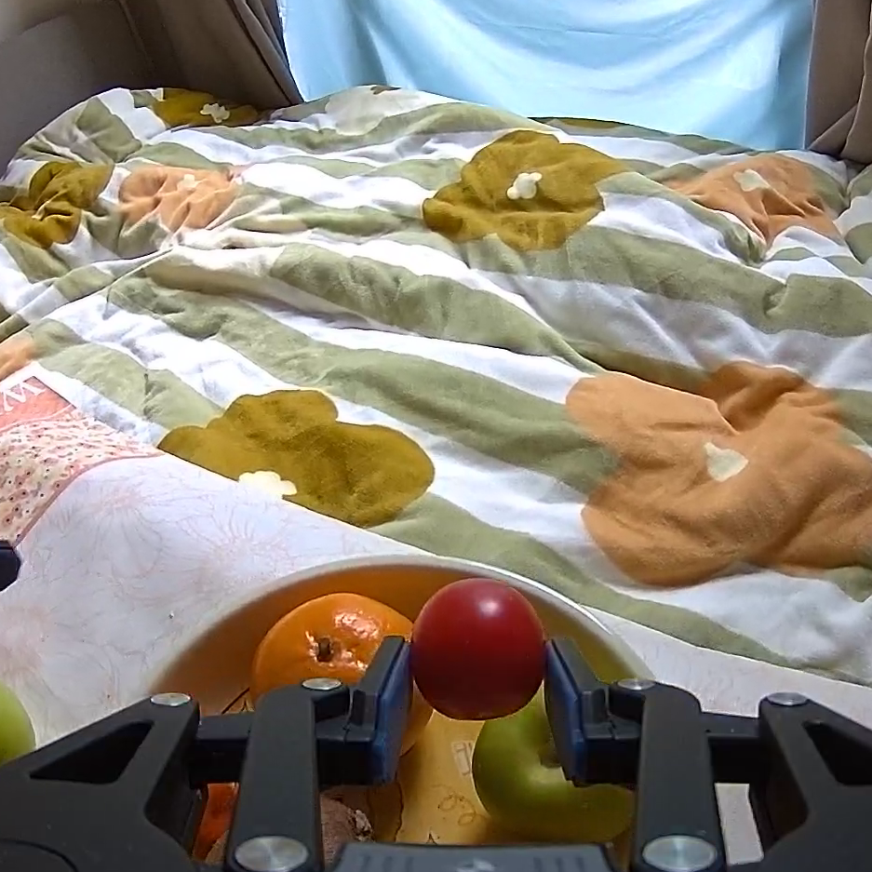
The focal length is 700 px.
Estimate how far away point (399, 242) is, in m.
0.81
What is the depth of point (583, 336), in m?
0.66
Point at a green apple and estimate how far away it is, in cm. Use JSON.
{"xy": [521, 784], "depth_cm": 17.9}
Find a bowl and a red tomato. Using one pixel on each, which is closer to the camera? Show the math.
Bowl: at (428, 805), depth ≈ 21.7 cm
Red tomato: at (475, 637), depth ≈ 13.5 cm
Depths: 13.5 < 21.7
Closer: red tomato
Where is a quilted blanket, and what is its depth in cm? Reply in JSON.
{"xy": [796, 410], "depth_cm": 56.0}
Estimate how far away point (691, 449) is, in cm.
54.5
